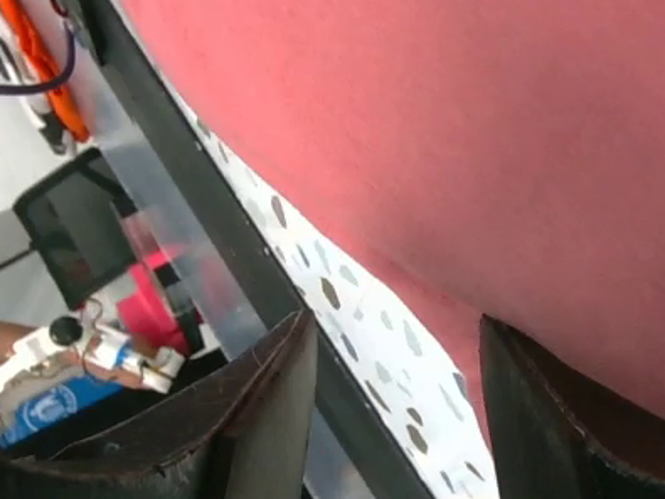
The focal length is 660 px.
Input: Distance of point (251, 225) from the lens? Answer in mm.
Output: 339
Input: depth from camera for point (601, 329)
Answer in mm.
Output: 106
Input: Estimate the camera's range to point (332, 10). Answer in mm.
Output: 127
